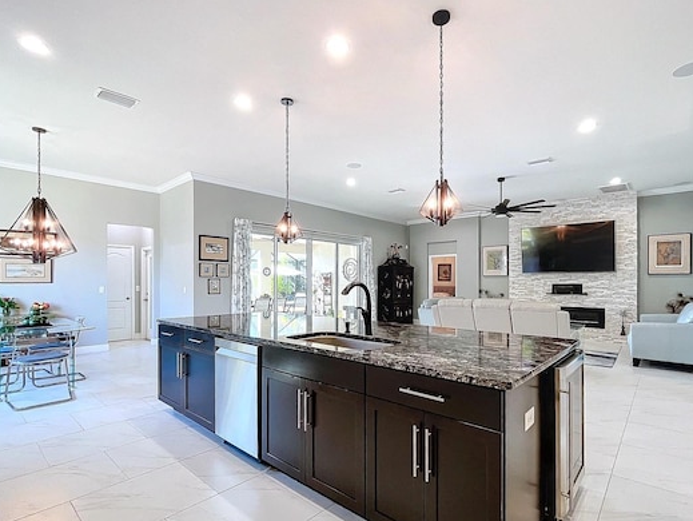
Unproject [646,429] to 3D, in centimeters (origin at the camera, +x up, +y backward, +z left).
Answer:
(-146, -307, -260)

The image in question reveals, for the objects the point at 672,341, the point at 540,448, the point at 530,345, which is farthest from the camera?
the point at 672,341

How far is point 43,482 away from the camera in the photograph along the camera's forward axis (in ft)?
8.46

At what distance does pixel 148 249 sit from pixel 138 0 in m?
7.06

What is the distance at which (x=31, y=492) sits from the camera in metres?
2.47

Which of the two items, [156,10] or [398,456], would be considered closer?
[398,456]

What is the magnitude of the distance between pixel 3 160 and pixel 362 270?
22.1 ft

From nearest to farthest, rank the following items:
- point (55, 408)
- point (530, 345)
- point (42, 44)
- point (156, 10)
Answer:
point (530, 345), point (156, 10), point (42, 44), point (55, 408)

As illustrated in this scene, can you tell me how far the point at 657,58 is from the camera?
9.37 feet

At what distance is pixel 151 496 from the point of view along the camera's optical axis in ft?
7.78

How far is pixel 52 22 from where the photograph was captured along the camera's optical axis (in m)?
2.83

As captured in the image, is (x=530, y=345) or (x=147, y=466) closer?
(x=530, y=345)

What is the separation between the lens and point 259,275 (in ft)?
25.6

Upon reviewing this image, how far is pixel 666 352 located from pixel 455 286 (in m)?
5.30

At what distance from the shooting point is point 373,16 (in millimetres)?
2568

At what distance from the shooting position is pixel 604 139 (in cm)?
453

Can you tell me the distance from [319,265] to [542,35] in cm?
682

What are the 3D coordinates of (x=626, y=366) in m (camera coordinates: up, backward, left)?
(-1.56, -5.29, -4.14)

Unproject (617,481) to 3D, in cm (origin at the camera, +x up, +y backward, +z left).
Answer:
(-143, -230, -176)

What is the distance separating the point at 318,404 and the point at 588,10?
2.96 metres

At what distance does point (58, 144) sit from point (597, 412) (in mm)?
7156

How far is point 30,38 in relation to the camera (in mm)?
3033

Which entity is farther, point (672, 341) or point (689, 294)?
point (689, 294)
